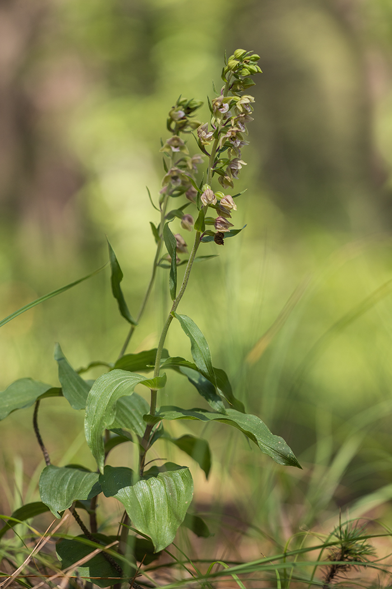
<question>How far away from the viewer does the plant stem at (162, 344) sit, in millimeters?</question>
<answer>350 millimetres</answer>
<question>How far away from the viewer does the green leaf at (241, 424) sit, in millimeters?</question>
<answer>341 millimetres</answer>
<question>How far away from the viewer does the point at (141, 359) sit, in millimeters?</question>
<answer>401 millimetres</answer>
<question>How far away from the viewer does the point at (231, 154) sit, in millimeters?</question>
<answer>371 millimetres</answer>
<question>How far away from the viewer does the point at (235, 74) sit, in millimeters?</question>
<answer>358 millimetres</answer>
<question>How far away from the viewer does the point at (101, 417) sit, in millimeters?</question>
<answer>314 millimetres</answer>
